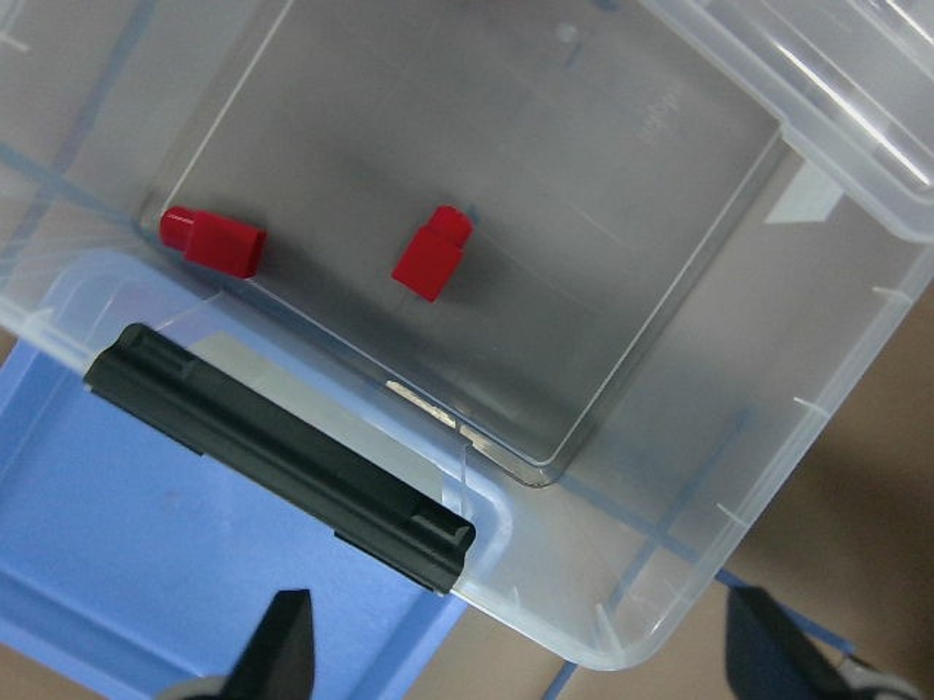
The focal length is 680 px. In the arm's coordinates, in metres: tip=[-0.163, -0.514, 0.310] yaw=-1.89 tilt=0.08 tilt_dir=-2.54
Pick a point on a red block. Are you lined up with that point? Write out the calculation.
Red block: pixel (222, 244)
Spot straight below the gripper: (460, 368)
Gap right in the picture ≈ -0.142 m
Gap up in the picture ≈ 0.087 m
Picture right, in the arm's axes = (cos(yaw), sin(yaw)) = (cos(-1.89), sin(-1.89)) = (-0.314, -0.949)
Picture up, in the arm's axes = (-sin(yaw), cos(yaw)) = (0.949, -0.314)
Move = gap right · picture right + gap up · picture up = -0.142 · (-0.314, -0.949) + 0.087 · (0.949, -0.314) = (0.127, 0.107) m
Goal = tip + move = (-0.163, -0.514) + (0.127, 0.107) = (-0.036, -0.407) m
Distance to move = √(0.127² + 0.107²) = 0.166 m
Lined up (within 0.02 m)? 0.166 ≥ 0.02, so no
